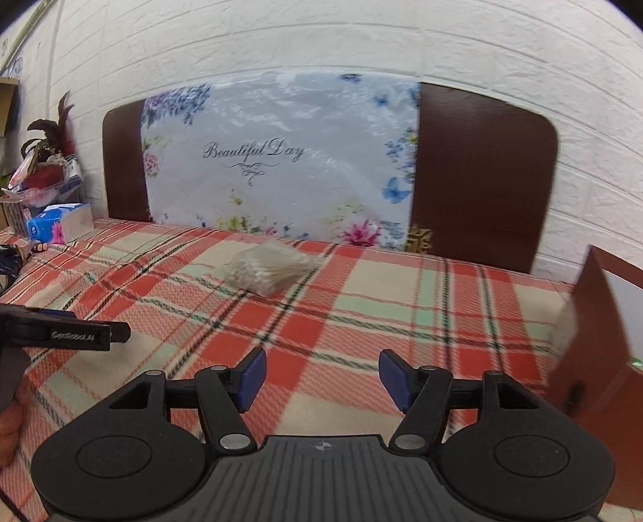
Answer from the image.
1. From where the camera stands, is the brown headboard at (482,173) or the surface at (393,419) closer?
the surface at (393,419)
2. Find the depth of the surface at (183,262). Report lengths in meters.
0.34 meters
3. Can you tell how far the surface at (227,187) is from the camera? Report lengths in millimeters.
440 millimeters
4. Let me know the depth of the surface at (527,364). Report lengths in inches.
8 inches
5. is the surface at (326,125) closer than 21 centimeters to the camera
no
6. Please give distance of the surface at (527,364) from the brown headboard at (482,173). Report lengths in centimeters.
25 centimeters
